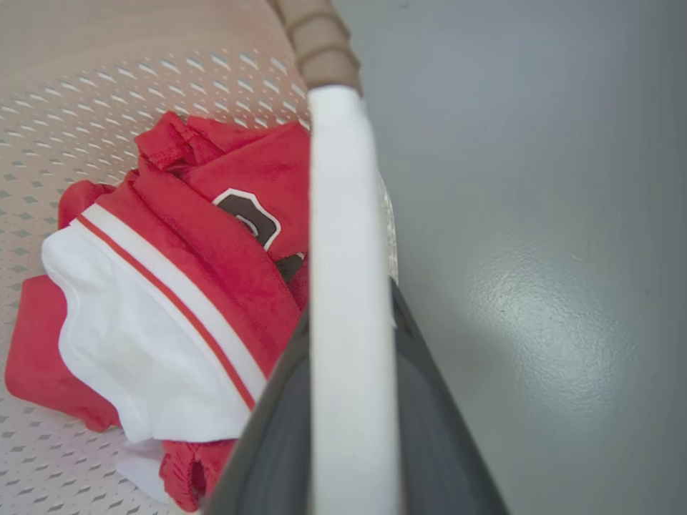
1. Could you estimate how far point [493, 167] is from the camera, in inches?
7.4 in
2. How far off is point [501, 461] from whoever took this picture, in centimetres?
18.0 cm
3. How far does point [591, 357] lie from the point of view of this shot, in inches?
6.7 in
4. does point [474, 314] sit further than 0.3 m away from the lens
no
